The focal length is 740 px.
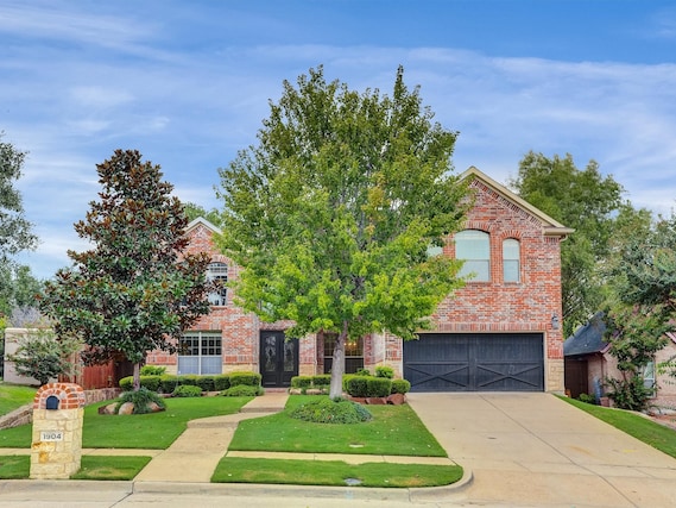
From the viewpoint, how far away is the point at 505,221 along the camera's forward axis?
25.5m

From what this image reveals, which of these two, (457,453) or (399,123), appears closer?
(457,453)

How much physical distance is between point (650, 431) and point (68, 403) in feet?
47.1

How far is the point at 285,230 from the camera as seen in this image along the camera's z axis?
736 inches

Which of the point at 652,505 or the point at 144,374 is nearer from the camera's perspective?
the point at 652,505

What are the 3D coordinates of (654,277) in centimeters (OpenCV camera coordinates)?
(780, 59, 1822)

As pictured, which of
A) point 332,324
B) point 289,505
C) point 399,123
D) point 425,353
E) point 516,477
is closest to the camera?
point 289,505

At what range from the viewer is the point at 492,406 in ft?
72.2

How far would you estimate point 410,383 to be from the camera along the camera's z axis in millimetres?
24924

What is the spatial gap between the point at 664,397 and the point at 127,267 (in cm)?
1836

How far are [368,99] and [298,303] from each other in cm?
644

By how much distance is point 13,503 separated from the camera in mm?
10581

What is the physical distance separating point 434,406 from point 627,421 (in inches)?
210

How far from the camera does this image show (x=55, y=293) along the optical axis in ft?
58.1

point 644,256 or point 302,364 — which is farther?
point 302,364

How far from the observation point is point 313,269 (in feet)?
58.2

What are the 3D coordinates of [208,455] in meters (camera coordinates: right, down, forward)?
(-2.43, 3.76, 13.88)

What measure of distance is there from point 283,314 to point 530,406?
29.6ft

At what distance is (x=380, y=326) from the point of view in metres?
17.6

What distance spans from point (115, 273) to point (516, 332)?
13.7m

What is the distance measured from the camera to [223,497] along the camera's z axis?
11.2 m

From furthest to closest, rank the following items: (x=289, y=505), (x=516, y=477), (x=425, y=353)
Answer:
(x=425, y=353) > (x=516, y=477) > (x=289, y=505)

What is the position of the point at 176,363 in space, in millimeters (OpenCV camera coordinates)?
(-5973, 4041, 27394)
